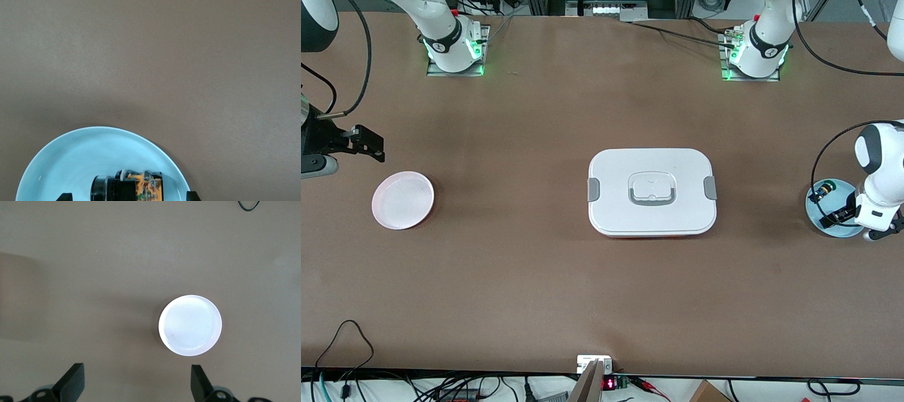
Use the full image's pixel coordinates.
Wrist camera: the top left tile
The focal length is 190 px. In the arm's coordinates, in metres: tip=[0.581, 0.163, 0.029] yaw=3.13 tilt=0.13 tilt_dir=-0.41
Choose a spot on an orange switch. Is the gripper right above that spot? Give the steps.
Orange switch: at (148, 194)
Spot straight below the gripper: (133, 190)
Offset right in the picture ≈ 0.014 m
Offset up in the picture ≈ -0.004 m
Picture right, in the arm's axes = (cos(yaw), sin(yaw)) = (cos(3.13), sin(3.13)) = (-1.000, 0.012)
Picture up, in the arm's axes = (-sin(yaw), cos(yaw)) = (-0.012, -1.000)
Move = offset right × picture right + offset up × picture up = 0.014 × (-1.000, 0.012) + (-0.004) × (-0.012, -1.000) = (-0.014, 0.004) m
Goal = tip + move = (0.581, 0.163) + (-0.014, 0.004) = (0.567, 0.167) m
Distance to move = √((-0.014)² + 0.004²) = 0.015 m
Lined up (within 0.02 m)? 0.015 < 0.02, so yes
